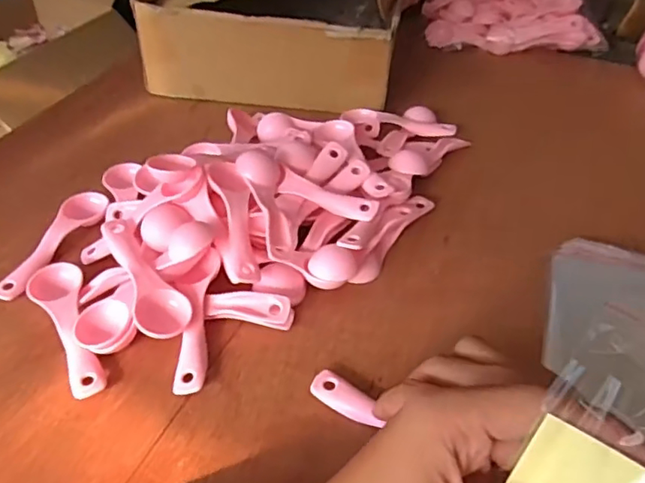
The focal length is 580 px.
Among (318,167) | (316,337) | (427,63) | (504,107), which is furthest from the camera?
(427,63)

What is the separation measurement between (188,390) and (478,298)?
0.694 feet

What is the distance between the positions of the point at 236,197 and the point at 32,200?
7.37 inches

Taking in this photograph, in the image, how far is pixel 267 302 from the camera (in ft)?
1.304

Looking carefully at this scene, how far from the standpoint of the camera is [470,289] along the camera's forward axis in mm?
426

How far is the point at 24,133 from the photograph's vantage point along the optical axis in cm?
57.1

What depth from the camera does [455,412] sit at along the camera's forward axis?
214 mm

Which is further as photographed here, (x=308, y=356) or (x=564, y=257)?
(x=564, y=257)

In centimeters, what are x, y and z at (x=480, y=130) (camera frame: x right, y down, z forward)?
(16.7, -11.7, 60.8)

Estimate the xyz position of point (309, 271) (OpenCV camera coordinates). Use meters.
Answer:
(-0.009, 0.022, 0.422)

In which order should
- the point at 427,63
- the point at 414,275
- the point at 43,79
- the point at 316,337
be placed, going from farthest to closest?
the point at 43,79
the point at 427,63
the point at 414,275
the point at 316,337

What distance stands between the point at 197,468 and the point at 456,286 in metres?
0.221

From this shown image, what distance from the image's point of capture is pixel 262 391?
1.209 feet

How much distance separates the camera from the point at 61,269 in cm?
42.7

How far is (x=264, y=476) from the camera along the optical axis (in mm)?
324

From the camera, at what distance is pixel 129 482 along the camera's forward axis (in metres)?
0.323

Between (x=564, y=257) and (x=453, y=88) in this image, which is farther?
(x=453, y=88)

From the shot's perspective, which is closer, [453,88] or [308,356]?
[308,356]

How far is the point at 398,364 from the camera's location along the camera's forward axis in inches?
14.95

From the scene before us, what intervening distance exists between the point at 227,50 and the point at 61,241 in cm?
27.0

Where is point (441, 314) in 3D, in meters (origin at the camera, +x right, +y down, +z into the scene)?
(0.085, 0.052, 0.409)

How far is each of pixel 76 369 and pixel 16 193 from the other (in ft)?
0.675

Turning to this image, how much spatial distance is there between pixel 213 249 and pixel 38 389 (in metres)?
0.147
